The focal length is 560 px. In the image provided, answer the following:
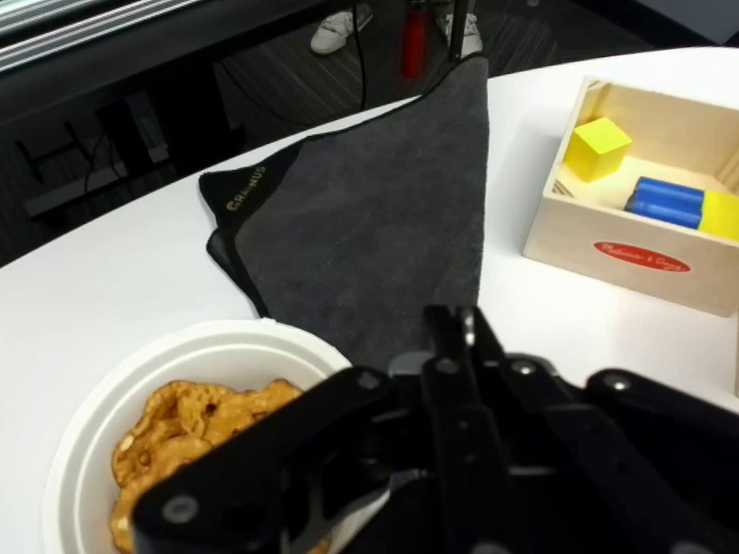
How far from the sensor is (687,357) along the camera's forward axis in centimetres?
34.8

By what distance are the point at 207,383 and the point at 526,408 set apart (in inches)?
8.87

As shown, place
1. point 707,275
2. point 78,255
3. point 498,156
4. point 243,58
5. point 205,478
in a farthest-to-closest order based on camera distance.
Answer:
1. point 243,58
2. point 498,156
3. point 78,255
4. point 707,275
5. point 205,478

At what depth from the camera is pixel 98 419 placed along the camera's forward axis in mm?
268

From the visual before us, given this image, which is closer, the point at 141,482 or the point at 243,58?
the point at 141,482

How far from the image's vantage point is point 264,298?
1.200ft

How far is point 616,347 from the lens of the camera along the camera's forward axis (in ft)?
1.157

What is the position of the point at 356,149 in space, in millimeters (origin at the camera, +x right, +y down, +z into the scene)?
(-11, -102, 451)

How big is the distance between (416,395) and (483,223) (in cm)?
28.9

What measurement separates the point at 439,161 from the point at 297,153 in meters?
0.112

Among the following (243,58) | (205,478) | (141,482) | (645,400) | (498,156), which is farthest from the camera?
(243,58)

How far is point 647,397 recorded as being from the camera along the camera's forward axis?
11.7cm

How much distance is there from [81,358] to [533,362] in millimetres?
314

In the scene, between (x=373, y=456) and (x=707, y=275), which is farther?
(x=707, y=275)

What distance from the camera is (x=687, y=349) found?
351 mm

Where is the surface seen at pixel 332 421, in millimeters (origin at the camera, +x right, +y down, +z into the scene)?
(-7, 27, 106)

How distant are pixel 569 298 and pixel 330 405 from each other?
297mm

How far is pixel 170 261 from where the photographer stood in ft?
1.303

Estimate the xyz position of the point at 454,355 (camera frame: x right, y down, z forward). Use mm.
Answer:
(20, 19, 136)

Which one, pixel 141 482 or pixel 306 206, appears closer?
pixel 141 482

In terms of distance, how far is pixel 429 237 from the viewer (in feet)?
1.279

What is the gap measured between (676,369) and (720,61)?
33.5 centimetres

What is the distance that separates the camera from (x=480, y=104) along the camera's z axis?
46.2cm
